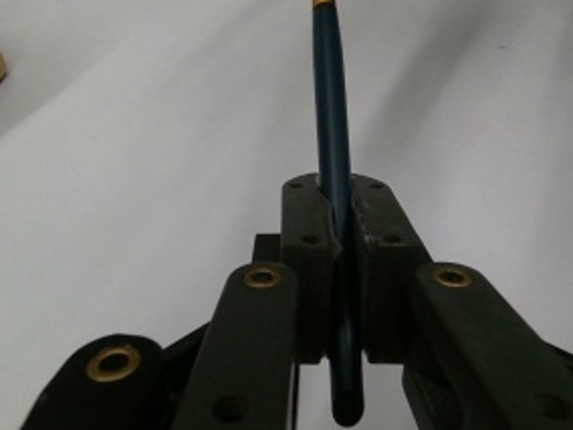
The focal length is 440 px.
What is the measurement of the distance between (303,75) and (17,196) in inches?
5.30

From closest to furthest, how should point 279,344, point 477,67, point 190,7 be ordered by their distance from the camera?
1. point 279,344
2. point 477,67
3. point 190,7

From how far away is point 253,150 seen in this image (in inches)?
7.26

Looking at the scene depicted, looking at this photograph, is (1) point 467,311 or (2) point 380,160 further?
(2) point 380,160

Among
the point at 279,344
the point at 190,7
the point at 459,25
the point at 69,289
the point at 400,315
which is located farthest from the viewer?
the point at 190,7

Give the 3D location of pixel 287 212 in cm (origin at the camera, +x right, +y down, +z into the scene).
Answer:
(0.0, 0.0, 9.1)

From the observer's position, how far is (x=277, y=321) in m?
0.06

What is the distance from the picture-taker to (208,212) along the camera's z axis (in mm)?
167

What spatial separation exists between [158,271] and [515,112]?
163 millimetres

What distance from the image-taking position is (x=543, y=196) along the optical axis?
16.1cm

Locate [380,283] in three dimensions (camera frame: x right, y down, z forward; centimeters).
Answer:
(1.7, 1.2, 7.9)

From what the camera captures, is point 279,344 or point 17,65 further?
point 17,65

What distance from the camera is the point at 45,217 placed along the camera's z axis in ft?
0.56

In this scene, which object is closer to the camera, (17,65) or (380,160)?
(380,160)

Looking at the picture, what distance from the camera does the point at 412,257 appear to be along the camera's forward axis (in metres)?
0.08

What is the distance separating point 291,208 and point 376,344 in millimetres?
32

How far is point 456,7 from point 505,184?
12.9 cm

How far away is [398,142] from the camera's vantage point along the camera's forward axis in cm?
18.2

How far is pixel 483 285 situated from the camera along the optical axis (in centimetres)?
7.0

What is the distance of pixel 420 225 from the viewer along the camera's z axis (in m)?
0.16

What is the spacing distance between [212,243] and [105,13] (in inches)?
6.98

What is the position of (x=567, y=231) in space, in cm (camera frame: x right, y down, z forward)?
(10.0, 0.6, 15.2)

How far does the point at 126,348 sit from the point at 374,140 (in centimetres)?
14.4
